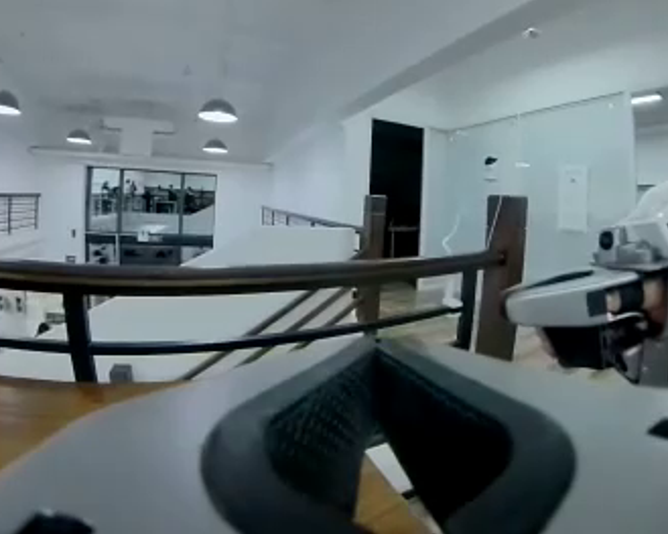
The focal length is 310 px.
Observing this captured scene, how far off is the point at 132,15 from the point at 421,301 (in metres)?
5.420

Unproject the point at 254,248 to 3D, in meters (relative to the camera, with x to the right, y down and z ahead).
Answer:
(-0.618, -0.131, 2.394)

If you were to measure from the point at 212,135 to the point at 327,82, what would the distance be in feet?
13.679

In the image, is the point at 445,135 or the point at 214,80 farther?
the point at 214,80

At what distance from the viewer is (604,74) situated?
1.925 metres

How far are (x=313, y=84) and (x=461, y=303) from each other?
3480 mm

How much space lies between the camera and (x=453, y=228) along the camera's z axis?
4.126 metres

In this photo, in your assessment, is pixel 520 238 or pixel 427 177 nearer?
pixel 520 238

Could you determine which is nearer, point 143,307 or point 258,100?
point 143,307

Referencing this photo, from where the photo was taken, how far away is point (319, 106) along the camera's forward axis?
3.326 meters

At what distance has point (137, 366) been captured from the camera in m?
2.205

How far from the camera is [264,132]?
6.164 metres

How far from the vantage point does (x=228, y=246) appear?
2326mm

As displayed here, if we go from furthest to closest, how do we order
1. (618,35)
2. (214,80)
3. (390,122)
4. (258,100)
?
1. (258,100)
2. (214,80)
3. (390,122)
4. (618,35)

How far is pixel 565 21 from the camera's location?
2.039 meters

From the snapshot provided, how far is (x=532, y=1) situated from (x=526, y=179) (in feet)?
8.448

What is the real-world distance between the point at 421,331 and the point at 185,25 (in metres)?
4.891

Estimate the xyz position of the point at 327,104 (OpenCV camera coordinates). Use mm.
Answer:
(-94, -1801, 3103)

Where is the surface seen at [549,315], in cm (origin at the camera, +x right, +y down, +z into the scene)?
(15.5, 4.2, 19.8)

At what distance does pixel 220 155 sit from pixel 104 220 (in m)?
3.149

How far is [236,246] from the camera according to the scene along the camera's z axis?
7.694 feet

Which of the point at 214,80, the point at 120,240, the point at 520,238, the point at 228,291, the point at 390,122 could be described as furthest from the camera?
the point at 120,240

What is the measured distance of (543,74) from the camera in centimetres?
251.9
